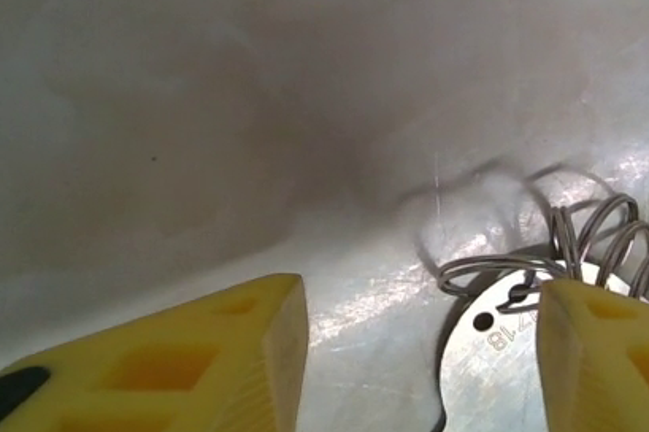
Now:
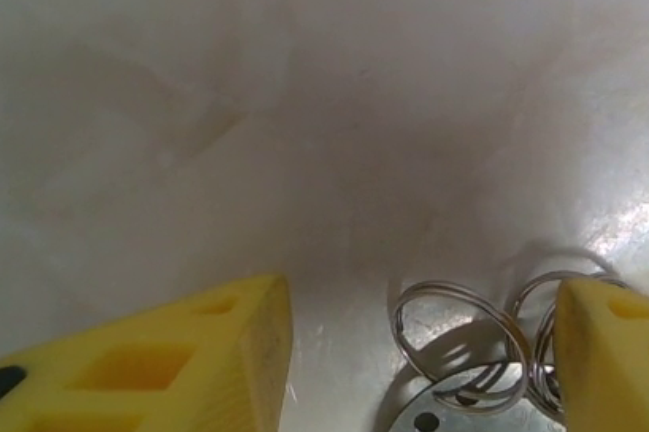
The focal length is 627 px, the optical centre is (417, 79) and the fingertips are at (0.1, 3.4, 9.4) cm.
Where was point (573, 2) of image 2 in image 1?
out of view
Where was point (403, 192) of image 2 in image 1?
[569, 59]
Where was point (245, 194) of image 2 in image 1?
[446, 38]
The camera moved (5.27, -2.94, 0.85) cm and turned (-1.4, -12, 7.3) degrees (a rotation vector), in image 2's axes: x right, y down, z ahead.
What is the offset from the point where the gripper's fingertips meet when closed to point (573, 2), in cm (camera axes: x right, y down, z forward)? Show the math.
Match in image 1: out of view, so can't triangulate
Depth by eye ≈ 9.6 cm
Right of the camera = (x - centre x) * depth / focal length = (573 - 417) * 9.6 / 627 = 2.4 cm
Down from the camera = (y - centre y) * depth / focal length = (2 - 79) * 9.6 / 627 = -1.2 cm
Offset = (right, down, depth) - fingertips = (2.4, -1.2, 9.6) - (0.1, 3.4, 9.4) = (2.3, -4.6, 0.2) cm
If I closed now, would that point be between the fingertips? no
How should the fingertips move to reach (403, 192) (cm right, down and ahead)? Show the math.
Match in image 1: (569, 59)
Lens distortion: small
With the camera's turn undone = (569, 59) rotated by (1.4, 12, -7.3) degrees = (713, 12)
Disparity in x = 713 - 403 = 310 px
Pixels from centre = 713 - 417 = 296 px
Depth = (focal length * move right - pixels from centre * move ahead) / disparity = (627 * 5.27 - 296 * 0.85) / 310 = (3304.29 - 251.6) / 310 = 3052.69 / 310 = 9.8 cm
Right of the camera = (x - centre x) * depth / focal length = (403 - 417) * 9.8 / 627 = -0.2 cm
Down from the camera = (y - centre y) * depth / focal length = (192 - 79) * 9.8 / 627 = 1.8 cm
Offset = (right, down, depth) - fingertips = (-0.2, 1.8, 9.8) - (0.1, 3.4, 9.4) = (-0.3, -1.6, 0.4) cm
If I closed now, would that point be between the fingertips? maybe
